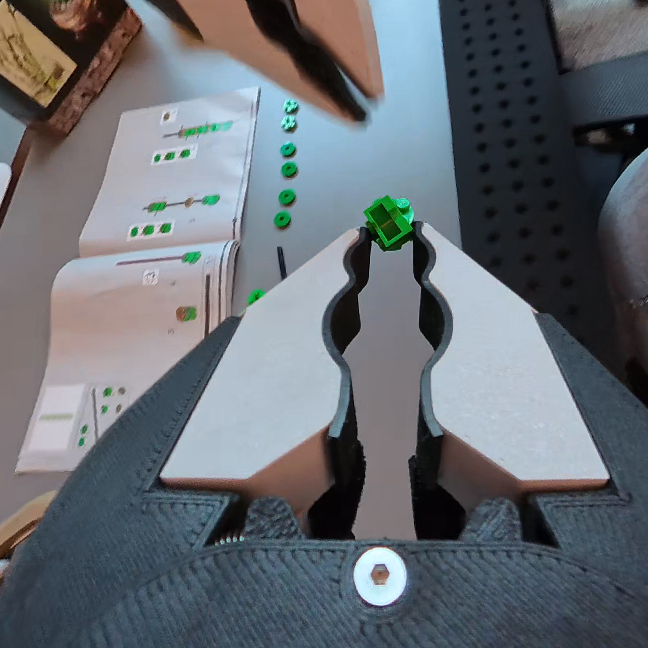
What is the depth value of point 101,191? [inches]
About 19.9 in.

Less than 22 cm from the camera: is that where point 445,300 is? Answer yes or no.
yes

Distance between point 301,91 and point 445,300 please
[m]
approx 0.081 m

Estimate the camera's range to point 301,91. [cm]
About 12.9 cm.

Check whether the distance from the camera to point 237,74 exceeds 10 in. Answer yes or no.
yes

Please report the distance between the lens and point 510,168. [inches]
Maybe 12.9 in.

